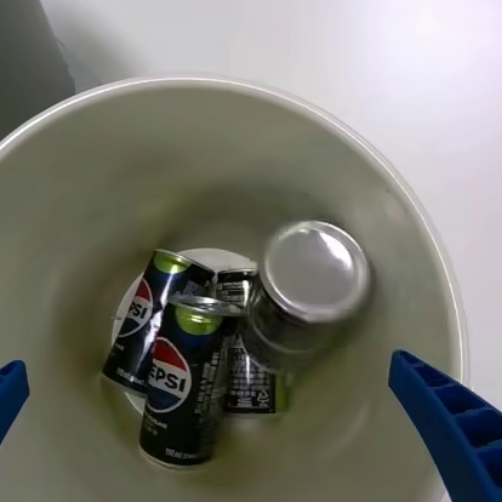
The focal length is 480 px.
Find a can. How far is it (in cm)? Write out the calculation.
Location: (129, 359)
Edge pixels: (123, 386), (187, 258)
Size in pixels = √((187 - 123)² + (386 - 258)²) = 143 px
True size ≈ 10.2 cm
Distance = focal length · true size / size in pixels = 480 · 10.2 / 143 = 34.2 cm
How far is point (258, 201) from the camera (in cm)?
29.2
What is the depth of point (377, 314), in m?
0.230
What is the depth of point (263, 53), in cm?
45.1
